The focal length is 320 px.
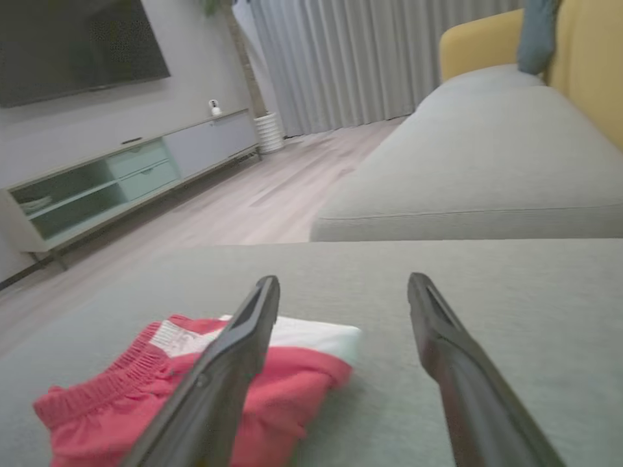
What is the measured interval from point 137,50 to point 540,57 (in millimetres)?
2618

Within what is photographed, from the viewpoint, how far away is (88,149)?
230.0 centimetres

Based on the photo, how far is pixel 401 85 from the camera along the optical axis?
342.3 cm

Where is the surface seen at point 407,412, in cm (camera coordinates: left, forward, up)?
(-5.4, 16.8, -10.1)

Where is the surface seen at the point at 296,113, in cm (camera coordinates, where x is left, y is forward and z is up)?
(17.2, 411.2, 148.7)

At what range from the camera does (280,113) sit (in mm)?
4220

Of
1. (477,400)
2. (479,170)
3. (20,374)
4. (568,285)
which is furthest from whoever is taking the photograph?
(479,170)

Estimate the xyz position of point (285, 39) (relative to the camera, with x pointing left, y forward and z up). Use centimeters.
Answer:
(27.8, 375.6, 216.4)

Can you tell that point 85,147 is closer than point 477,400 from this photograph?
No

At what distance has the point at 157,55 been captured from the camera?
2661 millimetres

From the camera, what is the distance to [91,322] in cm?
39.9

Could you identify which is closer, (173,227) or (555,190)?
(555,190)

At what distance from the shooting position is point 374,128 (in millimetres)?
3292

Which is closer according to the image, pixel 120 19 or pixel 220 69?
pixel 120 19

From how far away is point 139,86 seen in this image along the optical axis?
8.616 feet

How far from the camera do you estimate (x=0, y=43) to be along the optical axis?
1.83 metres

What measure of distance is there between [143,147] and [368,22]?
251.4cm

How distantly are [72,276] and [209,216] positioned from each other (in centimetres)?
76.7

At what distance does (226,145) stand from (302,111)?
1.51 m

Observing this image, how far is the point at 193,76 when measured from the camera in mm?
3044

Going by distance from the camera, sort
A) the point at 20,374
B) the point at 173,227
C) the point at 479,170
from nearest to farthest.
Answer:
1. the point at 20,374
2. the point at 479,170
3. the point at 173,227

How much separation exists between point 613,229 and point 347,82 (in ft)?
12.08

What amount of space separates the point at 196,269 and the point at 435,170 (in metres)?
0.44
